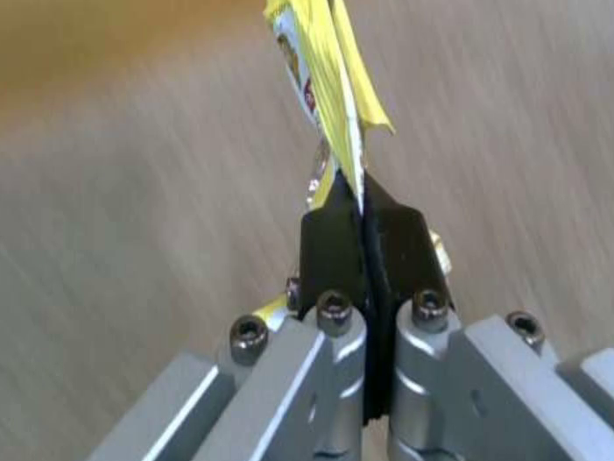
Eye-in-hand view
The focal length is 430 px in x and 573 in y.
point (549,289) camera depth: 10.6 inches
point (449,87) camera distance: 15.0 inches
point (135,223) or point (559,327) nearer camera: point (559,327)
closer: point (435,347) or point (146,325): point (435,347)
point (549,289)–point (559,327) distance: 0.8 inches
